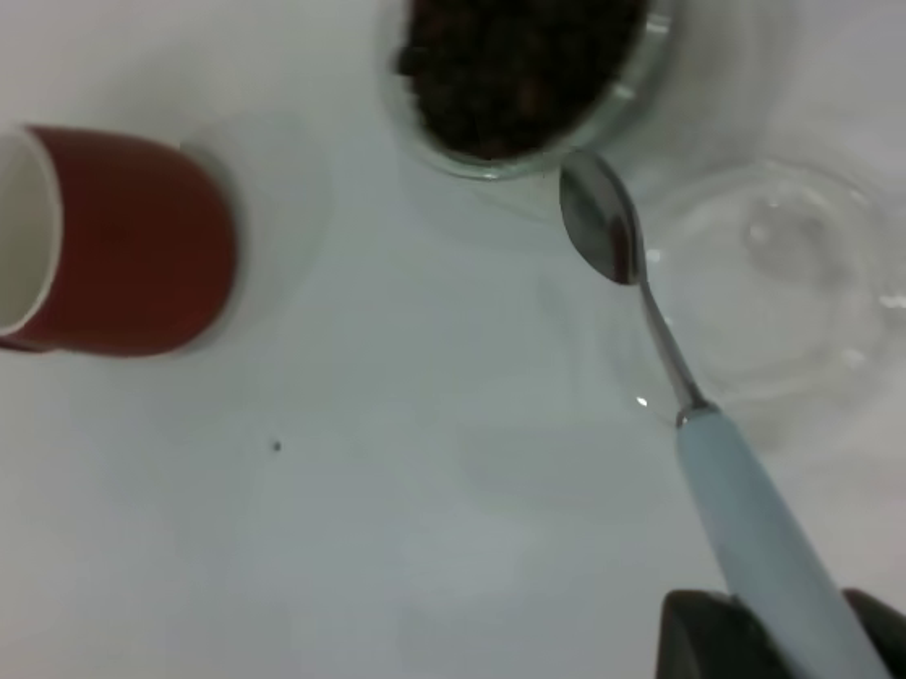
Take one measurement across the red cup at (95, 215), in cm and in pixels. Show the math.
Physical size ≈ 8.8 cm
Opposite edges: (89, 352), (100, 134)
Apparent size = sqrt((100 - 89)^2 + (352 - 134)^2) = 218 px
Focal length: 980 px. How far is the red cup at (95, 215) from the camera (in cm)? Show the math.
Distance = focal length * physical size / apparent size = 980 * 8.8 / 218 = 39.6 cm
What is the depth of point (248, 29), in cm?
42.7
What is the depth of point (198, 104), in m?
0.45
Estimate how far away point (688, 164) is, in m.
0.31
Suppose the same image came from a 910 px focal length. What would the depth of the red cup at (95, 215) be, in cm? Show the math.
Distance = focal length * physical size / apparent size = 910 * 8.8 / 218 = 36.7 cm
